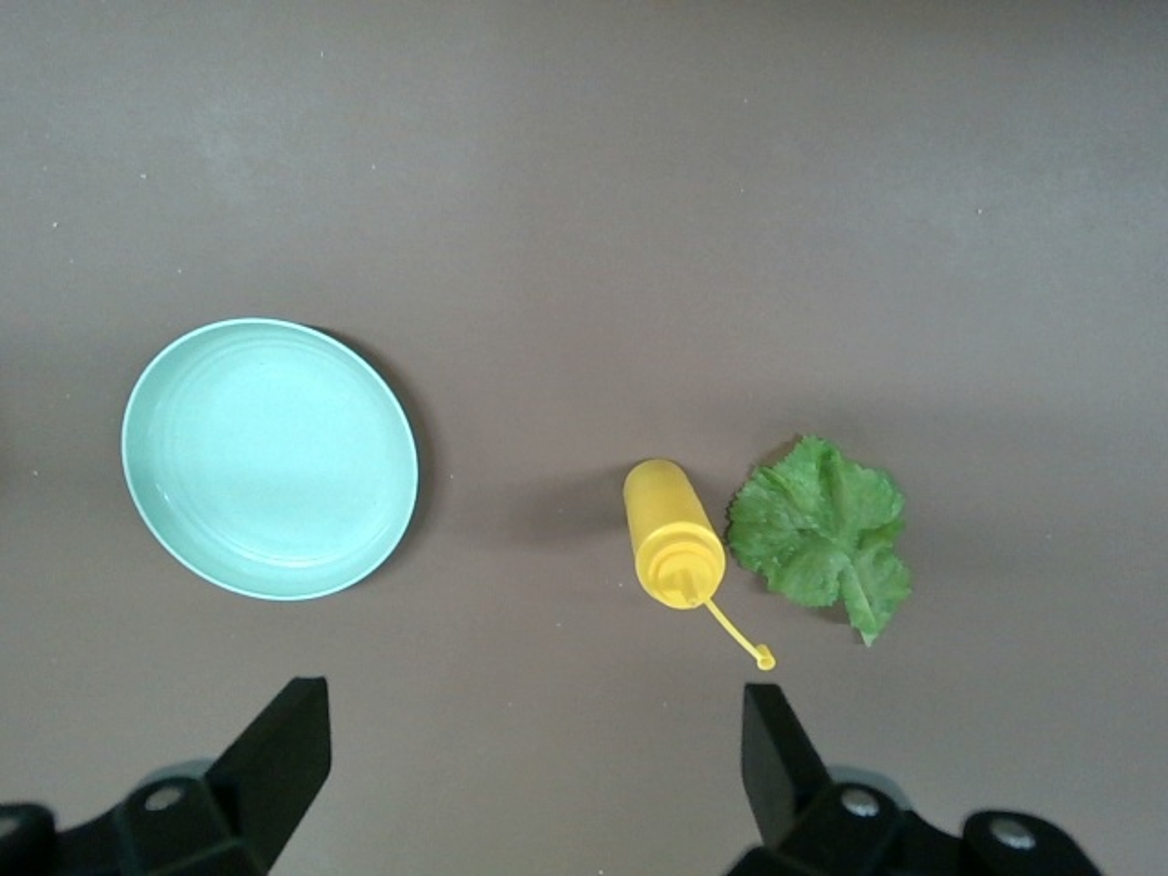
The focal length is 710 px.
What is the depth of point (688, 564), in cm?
36.1
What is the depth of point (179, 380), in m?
0.468
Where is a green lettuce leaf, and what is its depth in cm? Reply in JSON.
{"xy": [825, 530], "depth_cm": 50.6}
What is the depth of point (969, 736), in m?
0.562
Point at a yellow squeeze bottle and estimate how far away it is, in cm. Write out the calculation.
Position in the image: (668, 530)
Endpoints: (648, 594), (725, 556)
Size in pixels = √((725 - 648)² + (594 - 556)²) = 86 px
Physical size ≈ 4.5 cm
Depth = focal length × physical size / size in pixels = 710 × 4.5 / 86 = 37.2 cm
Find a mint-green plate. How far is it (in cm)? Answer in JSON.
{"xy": [269, 457], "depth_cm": 49.1}
